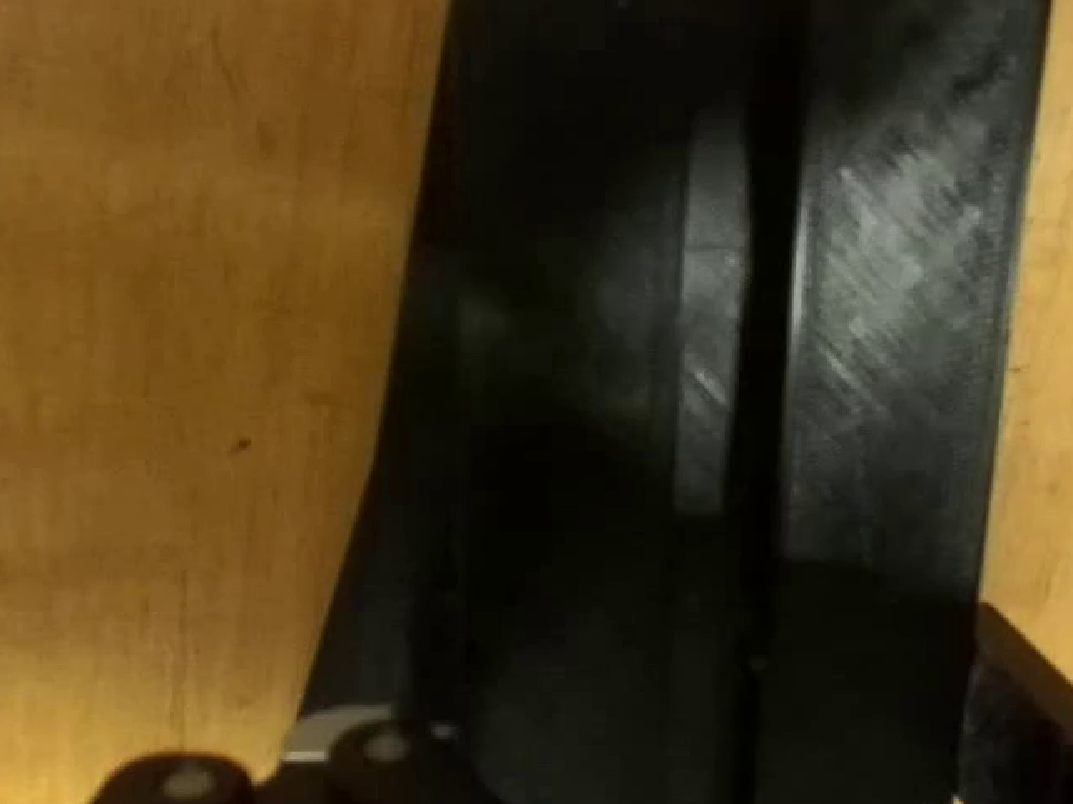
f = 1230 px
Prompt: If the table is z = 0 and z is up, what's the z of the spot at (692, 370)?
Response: 6.0 cm

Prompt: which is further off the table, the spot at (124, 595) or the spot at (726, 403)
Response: the spot at (726, 403)

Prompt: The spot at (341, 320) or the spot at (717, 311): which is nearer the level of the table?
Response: the spot at (341, 320)

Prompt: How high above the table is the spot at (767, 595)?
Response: 6.5 cm

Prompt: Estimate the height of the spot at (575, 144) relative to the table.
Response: 6.3 cm

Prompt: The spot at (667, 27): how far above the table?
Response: 6.2 cm

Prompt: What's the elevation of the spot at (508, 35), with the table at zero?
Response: 6.3 cm

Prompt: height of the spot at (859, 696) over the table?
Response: 6.6 cm

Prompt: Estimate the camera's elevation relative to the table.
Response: 20.2 cm

